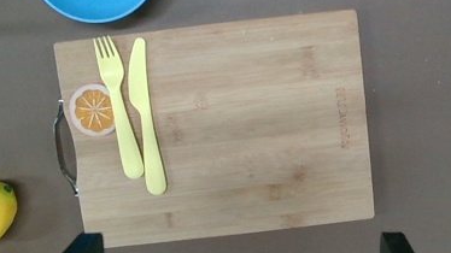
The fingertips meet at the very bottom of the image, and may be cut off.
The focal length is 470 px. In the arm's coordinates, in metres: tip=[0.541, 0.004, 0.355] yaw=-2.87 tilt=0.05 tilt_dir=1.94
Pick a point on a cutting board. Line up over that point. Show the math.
Cutting board: at (259, 98)
Where the gripper would land: (261, 79)
Offset right in the image ≈ -0.002 m
Offset up in the image ≈ -0.020 m
Image right, in the arm's axes = (cos(yaw), sin(yaw)) = (cos(-2.87), sin(-2.87)) = (-0.963, -0.268)
Image up, in the arm's axes = (-sin(yaw), cos(yaw)) = (0.268, -0.963)
Move = offset right × image right + offset up × image up = -0.002 × (-0.963, -0.268) + (-0.020) × (0.268, -0.963) = (-0.003, 0.020) m
New position = tip + move = (0.541, 0.004) + (-0.003, 0.020) = (0.538, 0.024) m
Distance to move = √((-0.003)² + 0.020²) = 0.02022 m
Already lined up (within 0.02 m)? 0.02022 ≥ 0.02, so no
